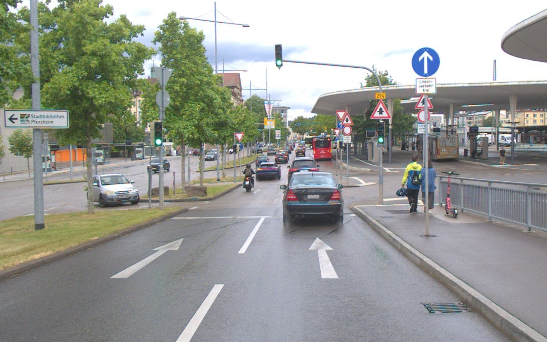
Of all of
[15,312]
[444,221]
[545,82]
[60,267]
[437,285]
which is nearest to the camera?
[15,312]

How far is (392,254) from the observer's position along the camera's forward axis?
10.5 metres

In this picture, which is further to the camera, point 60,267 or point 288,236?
point 288,236

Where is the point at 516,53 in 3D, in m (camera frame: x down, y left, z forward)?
(-6.47, -13.93, 32.60)

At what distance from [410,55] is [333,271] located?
5.08 m

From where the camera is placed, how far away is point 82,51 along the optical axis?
1775 centimetres

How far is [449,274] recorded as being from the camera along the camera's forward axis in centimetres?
772

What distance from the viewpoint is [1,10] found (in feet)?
35.8

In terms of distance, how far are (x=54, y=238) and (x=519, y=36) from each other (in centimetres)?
2344

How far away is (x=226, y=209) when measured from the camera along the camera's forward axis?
21672 millimetres

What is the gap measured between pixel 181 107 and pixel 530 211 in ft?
67.8

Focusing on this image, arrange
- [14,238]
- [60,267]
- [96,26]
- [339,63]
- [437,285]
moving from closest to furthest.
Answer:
[437,285], [60,267], [14,238], [96,26], [339,63]

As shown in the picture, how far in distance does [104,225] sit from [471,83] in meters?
48.0

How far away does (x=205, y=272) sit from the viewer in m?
8.90

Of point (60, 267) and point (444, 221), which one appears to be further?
point (444, 221)

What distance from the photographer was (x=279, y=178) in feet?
154

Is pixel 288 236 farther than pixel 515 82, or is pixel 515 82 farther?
pixel 515 82

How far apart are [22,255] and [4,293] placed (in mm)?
2935

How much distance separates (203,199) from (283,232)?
1370 centimetres

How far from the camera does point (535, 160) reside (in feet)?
197

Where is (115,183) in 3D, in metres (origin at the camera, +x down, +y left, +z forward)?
(0.56, 7.43, 27.90)

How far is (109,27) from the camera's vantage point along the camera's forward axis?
1799 centimetres

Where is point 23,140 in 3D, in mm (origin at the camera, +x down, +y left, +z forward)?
(-3895, 33433, 79887)
